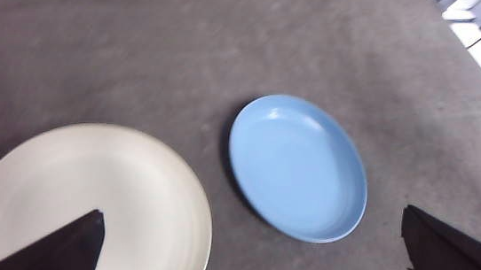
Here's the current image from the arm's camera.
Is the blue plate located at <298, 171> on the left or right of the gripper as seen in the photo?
That's right.
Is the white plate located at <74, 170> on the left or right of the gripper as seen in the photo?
That's left.
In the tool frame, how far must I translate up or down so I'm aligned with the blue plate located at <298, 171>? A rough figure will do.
Go 17cm down.
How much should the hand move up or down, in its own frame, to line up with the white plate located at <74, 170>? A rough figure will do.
Go 11cm down.
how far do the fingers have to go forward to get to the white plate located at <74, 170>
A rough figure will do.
24cm along the approach axis.
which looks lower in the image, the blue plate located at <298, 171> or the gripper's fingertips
In the image, the gripper's fingertips appear lower than the blue plate located at <298, 171>.
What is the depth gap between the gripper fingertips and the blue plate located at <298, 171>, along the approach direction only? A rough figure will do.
36cm or so.
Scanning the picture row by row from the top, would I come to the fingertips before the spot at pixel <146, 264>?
Yes.
